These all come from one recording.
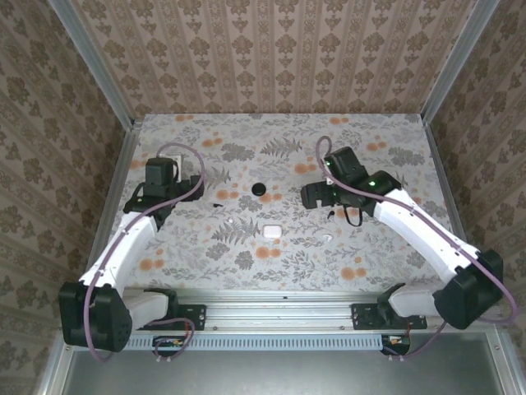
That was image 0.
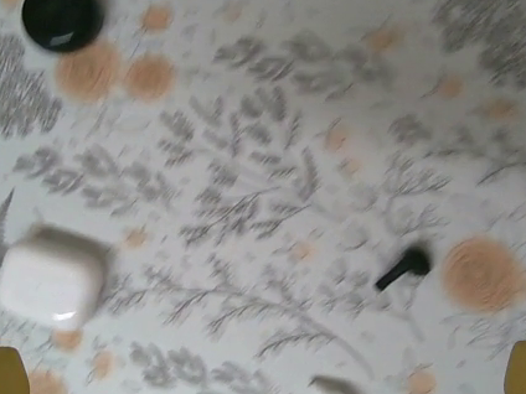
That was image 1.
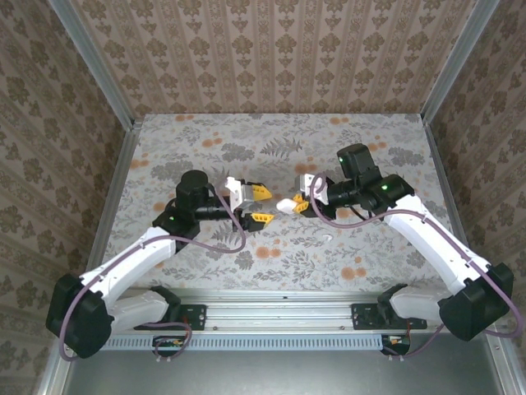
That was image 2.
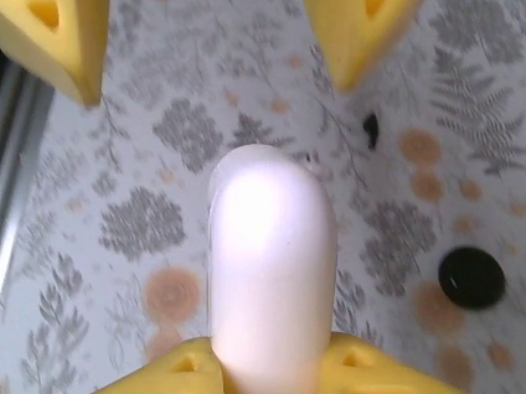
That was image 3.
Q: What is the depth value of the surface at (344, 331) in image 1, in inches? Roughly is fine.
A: 10 inches
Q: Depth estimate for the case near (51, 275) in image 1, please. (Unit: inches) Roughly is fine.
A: 11 inches
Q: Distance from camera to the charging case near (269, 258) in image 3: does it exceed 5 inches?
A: no
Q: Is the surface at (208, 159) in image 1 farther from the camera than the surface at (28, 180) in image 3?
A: no
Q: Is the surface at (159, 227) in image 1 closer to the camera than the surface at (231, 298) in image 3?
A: no
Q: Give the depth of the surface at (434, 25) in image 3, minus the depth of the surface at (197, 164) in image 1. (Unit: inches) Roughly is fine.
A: 9 inches
